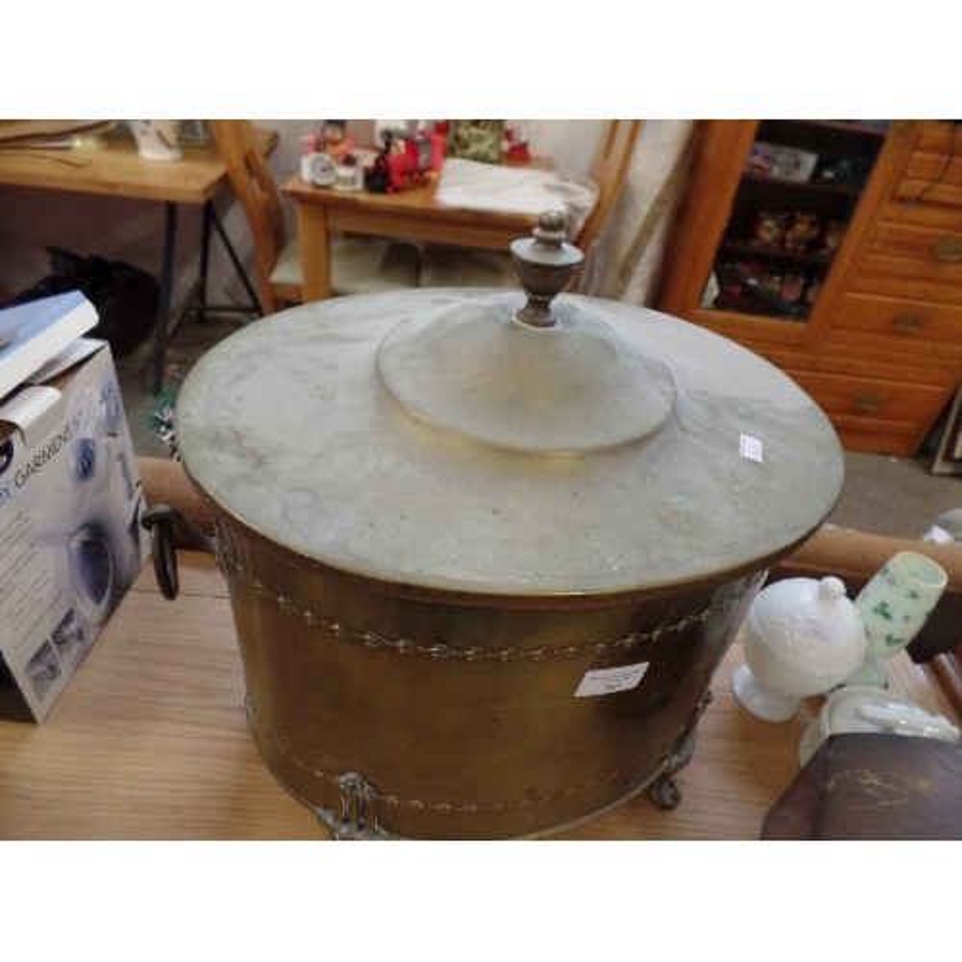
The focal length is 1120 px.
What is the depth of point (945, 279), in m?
3.000
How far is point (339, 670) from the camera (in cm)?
156.8
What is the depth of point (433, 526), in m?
1.486
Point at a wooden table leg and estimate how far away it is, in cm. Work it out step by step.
Pixel: (164, 297)
Endpoints: (156, 393), (172, 201)
Span in pixels = √((172 − 156)² + (393 − 201)²) = 193 px
True span ≈ 52.0 cm
Depth = focal length × true span ÷ span in pixels = 1120 × 52.0 ÷ 193 = 301.8 cm
